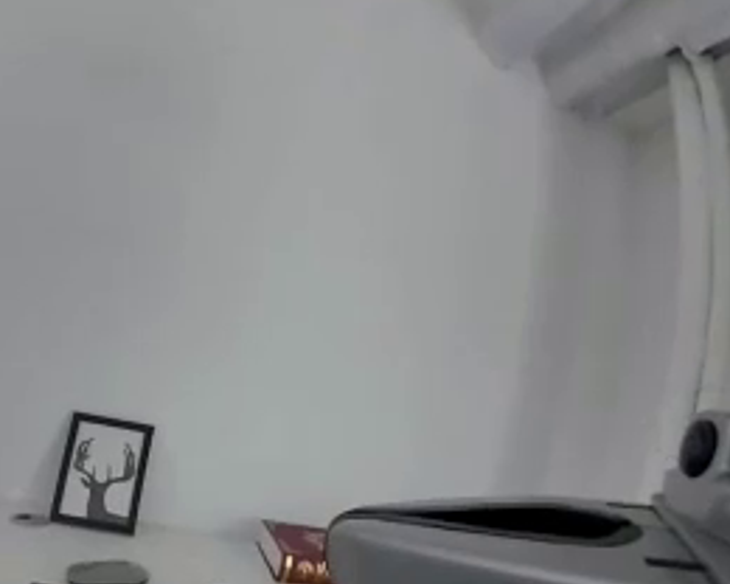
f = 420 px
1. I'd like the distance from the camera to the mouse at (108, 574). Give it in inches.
14.4 inches
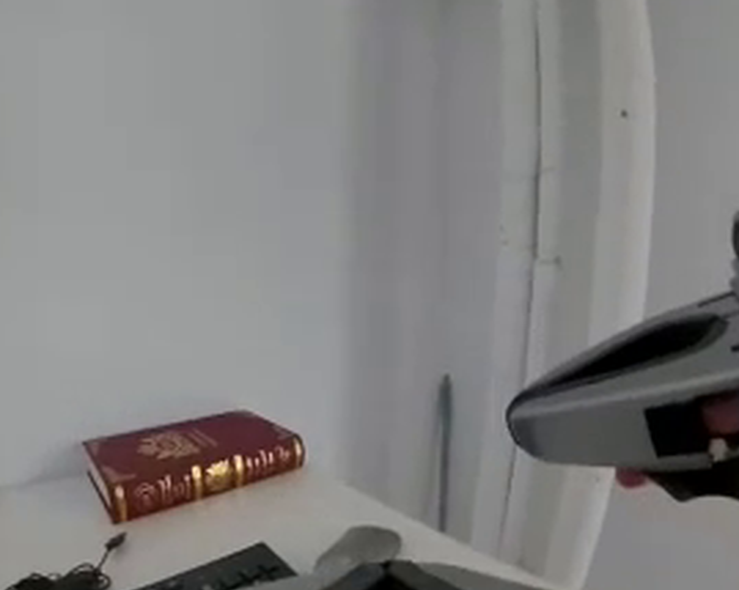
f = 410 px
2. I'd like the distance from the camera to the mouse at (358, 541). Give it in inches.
14.4 inches
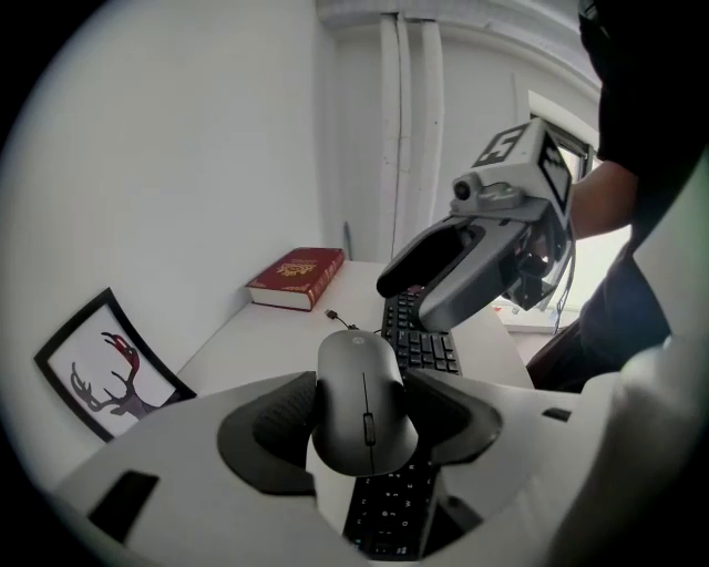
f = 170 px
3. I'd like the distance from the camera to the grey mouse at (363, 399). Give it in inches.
3.8 inches
